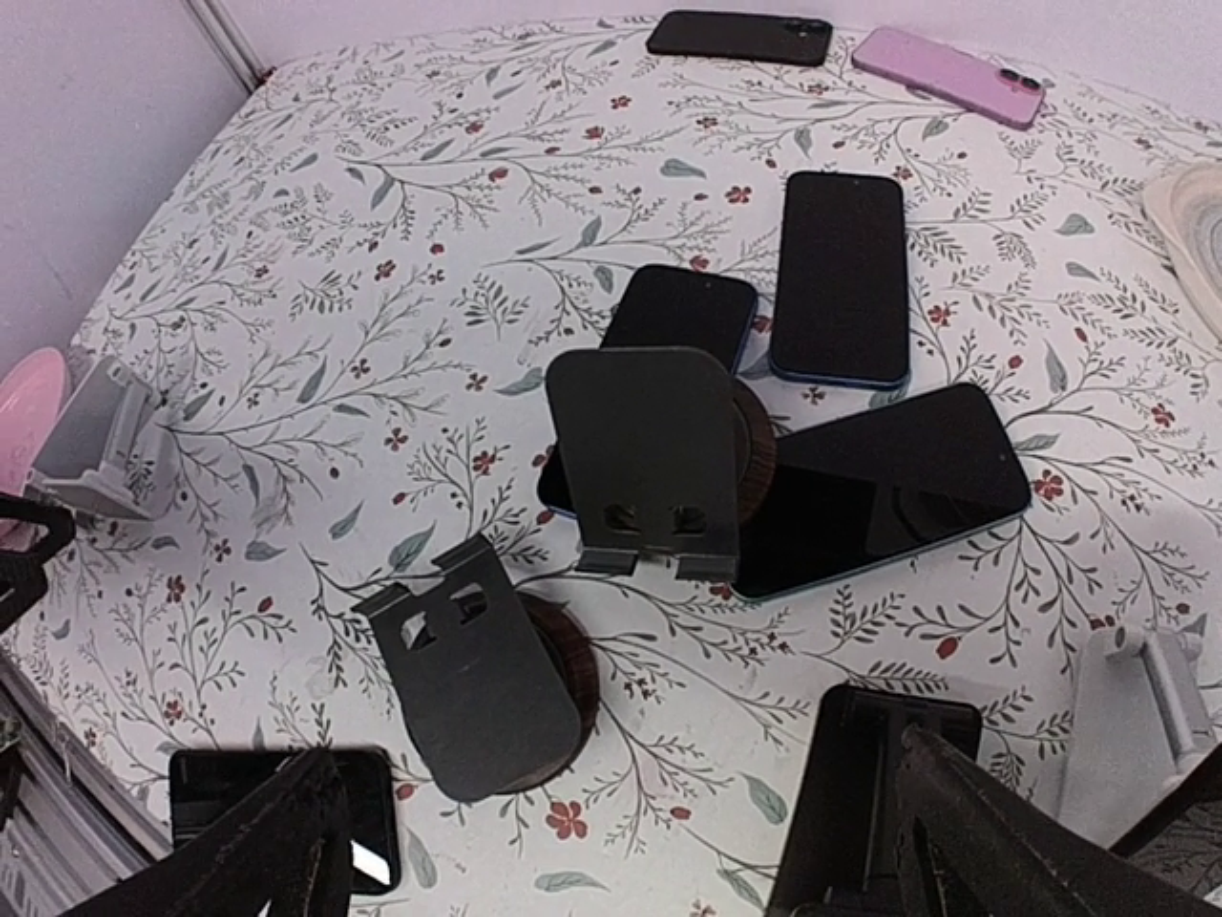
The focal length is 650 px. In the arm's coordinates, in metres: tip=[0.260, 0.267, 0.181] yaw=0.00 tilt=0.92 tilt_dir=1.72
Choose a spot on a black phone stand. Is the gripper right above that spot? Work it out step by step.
Black phone stand: at (642, 415)
Where the gripper would land: (707, 766)
Offset right in the picture ≈ -0.010 m
Offset up in the picture ≈ 0.122 m
Picture right, in the arm's axes = (cos(yaw), sin(yaw)) = (cos(0.00), sin(0.00)) = (1.000, 0.000)
Picture up, in the arm's axes = (-sin(yaw), cos(yaw)) = (0.000, 1.000)
Move = offset right * picture right + offset up * picture up = -0.010 * (1.000, 0.000) + 0.122 * (0.000, 1.000) = (-0.010, 0.122) m
New position = tip + move = (0.260, 0.267) + (-0.010, 0.122) = (0.250, 0.389) m
Length of the move = sqrt((-0.010)^2 + 0.122^2) = 0.122 m
Lined up (within 0.02 m)? 0.122 >= 0.02, so no
